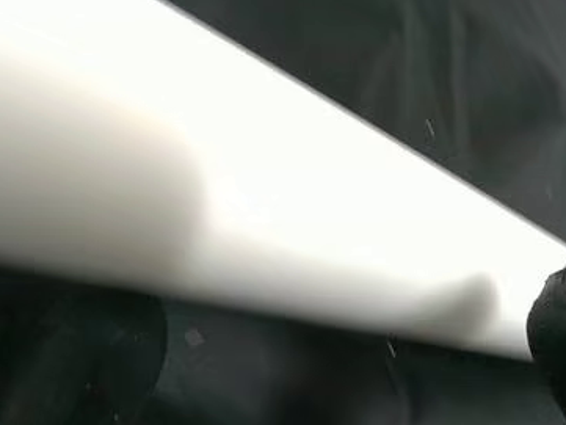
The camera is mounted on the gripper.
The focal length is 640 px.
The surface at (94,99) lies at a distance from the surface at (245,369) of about 66 millimeters.
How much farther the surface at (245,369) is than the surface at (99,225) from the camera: 43 millimeters.
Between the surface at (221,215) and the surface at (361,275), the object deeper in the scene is the surface at (361,275).
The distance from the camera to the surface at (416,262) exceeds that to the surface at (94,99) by 35 millimeters.
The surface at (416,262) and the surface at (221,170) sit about 42 millimeters from each other.
